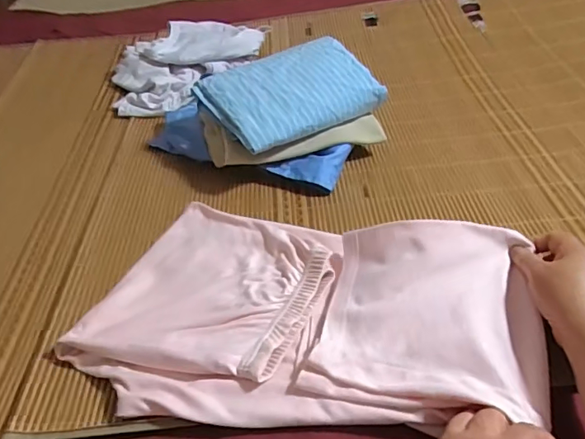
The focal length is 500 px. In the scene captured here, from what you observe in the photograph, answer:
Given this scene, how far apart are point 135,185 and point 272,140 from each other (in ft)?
0.729

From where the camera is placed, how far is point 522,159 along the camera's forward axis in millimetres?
720

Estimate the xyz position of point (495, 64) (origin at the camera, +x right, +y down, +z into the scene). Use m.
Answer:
(0.383, -0.292, 0.945)

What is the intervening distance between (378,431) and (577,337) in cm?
18.3

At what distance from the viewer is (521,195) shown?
2.183 ft

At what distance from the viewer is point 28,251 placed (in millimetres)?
643

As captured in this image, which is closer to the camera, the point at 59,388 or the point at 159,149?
the point at 59,388

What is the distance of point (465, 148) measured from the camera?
74.9 cm

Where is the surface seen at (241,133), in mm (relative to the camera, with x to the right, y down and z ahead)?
(-68, -115, 668)

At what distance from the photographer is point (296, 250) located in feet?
1.892

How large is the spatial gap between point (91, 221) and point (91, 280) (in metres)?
0.112

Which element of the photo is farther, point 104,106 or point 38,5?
point 38,5

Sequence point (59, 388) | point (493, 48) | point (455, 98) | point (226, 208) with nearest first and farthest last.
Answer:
point (59, 388)
point (226, 208)
point (455, 98)
point (493, 48)

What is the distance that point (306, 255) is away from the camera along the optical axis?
1.856 ft

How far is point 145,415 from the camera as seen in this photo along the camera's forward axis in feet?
1.480

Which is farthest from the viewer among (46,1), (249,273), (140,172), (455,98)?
(46,1)

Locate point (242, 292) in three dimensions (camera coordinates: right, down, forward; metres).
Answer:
(-0.054, 0.079, 0.543)

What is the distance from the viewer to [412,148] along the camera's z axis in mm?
755

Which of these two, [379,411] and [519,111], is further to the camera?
[519,111]

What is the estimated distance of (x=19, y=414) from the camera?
1.533 ft

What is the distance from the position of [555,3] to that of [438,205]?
0.716 meters

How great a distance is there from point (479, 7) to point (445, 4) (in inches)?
2.92

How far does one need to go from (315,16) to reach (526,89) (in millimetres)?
490
